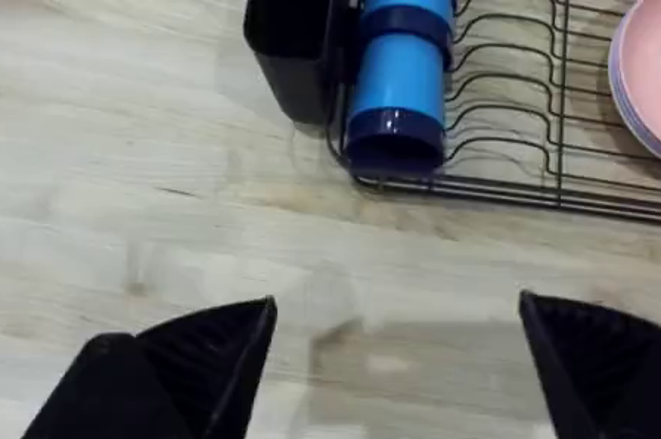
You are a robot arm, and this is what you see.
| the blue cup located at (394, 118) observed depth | 14.6 inches |
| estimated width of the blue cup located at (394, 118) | 2.6 inches |
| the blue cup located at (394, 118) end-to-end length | 3.9 inches |
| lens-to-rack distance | 18.8 inches |
